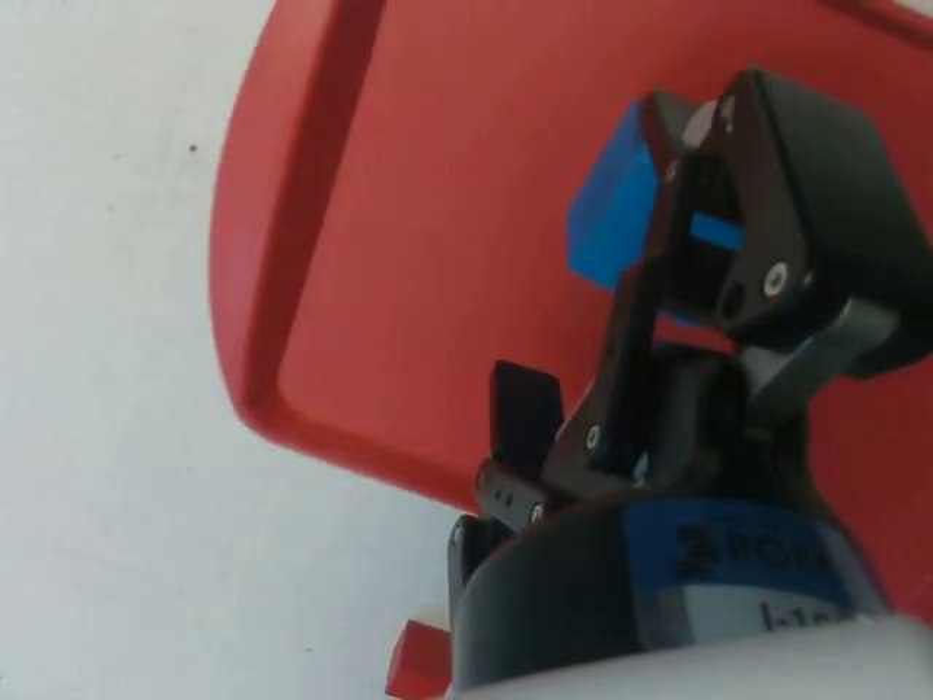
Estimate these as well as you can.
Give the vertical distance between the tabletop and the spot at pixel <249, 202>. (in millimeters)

Its height is 23 millimetres.

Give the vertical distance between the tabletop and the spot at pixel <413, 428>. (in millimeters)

Its height is 0 millimetres.

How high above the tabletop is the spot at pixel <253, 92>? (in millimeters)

Its height is 23 millimetres.

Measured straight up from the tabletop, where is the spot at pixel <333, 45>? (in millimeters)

Its height is 16 millimetres.

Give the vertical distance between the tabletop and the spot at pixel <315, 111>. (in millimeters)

Its height is 17 millimetres.

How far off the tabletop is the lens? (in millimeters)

The camera is at 312 millimetres.

